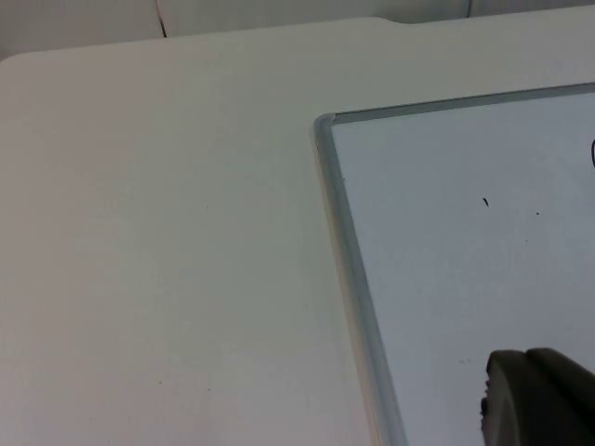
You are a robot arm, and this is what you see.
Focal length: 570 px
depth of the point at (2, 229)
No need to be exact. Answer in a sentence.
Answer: The camera sees the point at (2, 229) at a depth of 52 cm.
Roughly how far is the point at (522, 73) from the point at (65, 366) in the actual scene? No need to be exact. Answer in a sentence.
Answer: The actual distance between the point at (522, 73) and the point at (65, 366) is close to 55 cm.
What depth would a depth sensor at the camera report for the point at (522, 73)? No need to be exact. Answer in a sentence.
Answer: The distance from the camera to the point at (522, 73) is 65 cm.
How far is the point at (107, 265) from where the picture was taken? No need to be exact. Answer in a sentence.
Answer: In camera coordinates, the point at (107, 265) has a depth of 49 cm.
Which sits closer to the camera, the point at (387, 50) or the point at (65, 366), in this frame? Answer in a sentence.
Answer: Looking at the point at (387, 50) and the point at (65, 366), what sits nearer the lens is the point at (65, 366).
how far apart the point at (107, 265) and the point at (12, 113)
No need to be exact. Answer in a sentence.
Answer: The point at (107, 265) and the point at (12, 113) sit about 26 cm from each other.
